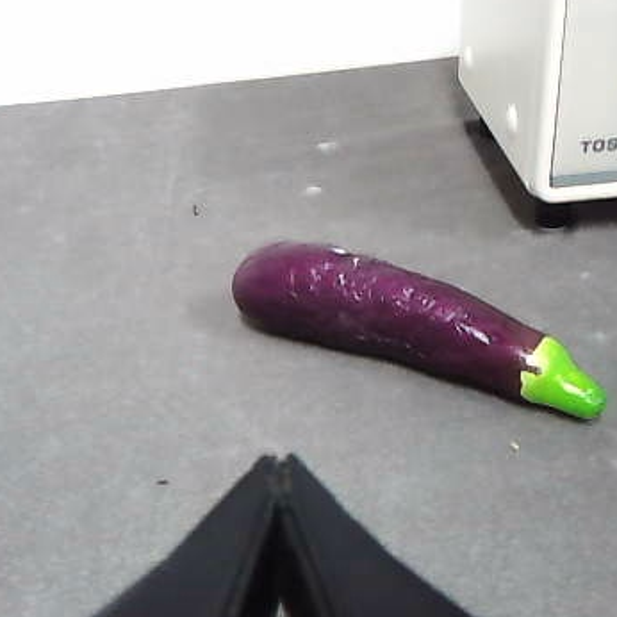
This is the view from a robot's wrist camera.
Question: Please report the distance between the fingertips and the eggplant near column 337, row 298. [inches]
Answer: 9.1

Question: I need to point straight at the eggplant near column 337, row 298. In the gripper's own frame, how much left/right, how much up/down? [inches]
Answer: right 1.0 and down 1.7

